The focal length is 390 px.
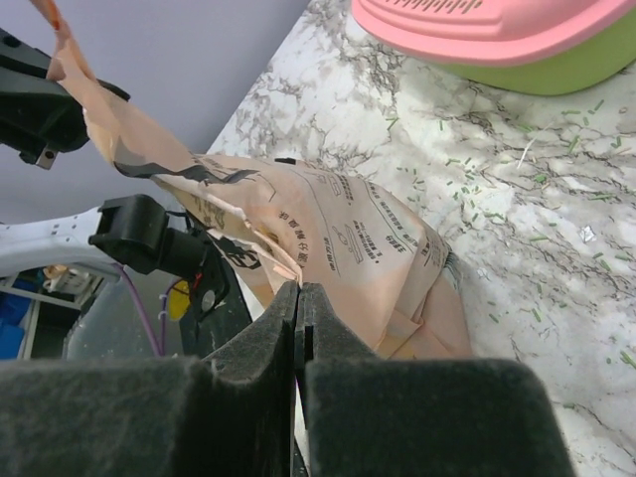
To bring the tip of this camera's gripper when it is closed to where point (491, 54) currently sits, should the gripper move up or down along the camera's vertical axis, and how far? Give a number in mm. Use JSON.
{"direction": "up", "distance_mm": 132}

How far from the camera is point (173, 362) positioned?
1.37 inches

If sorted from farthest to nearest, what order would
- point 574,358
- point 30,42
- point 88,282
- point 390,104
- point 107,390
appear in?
point 88,282
point 30,42
point 390,104
point 574,358
point 107,390

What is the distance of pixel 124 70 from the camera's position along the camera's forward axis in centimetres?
65.6

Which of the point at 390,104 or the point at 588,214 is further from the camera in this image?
the point at 390,104

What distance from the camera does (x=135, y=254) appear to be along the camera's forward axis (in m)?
0.488

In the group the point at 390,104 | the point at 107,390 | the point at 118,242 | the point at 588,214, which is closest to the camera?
the point at 107,390

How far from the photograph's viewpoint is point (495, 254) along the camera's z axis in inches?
10.89

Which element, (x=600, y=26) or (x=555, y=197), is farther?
(x=555, y=197)

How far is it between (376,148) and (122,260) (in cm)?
34.5

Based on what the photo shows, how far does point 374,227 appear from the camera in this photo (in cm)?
21.4

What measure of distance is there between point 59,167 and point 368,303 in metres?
0.735

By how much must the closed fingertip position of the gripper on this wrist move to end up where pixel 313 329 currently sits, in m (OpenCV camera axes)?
(0.005, 0.004, -0.053)

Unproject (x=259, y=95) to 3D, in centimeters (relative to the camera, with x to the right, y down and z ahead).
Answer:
(-10.3, -24.7, 66.8)

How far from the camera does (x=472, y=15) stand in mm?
244

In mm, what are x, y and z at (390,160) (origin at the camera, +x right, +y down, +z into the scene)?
(69, -79, 387)

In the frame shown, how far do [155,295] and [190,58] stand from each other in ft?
1.370

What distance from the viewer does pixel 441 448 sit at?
30 millimetres

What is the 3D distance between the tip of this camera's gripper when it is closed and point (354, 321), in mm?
44

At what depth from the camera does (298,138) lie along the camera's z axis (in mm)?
524

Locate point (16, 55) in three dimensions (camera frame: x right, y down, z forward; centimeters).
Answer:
(-19.8, -12.1, 25.2)

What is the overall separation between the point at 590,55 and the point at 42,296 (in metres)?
2.815

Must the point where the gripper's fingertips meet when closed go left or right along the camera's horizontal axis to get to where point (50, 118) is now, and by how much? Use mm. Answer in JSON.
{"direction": "left", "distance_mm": 186}

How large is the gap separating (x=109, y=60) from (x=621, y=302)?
29.41 inches

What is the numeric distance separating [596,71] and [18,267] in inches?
26.46

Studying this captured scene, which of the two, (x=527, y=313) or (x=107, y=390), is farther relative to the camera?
(x=527, y=313)

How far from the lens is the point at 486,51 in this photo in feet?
0.786
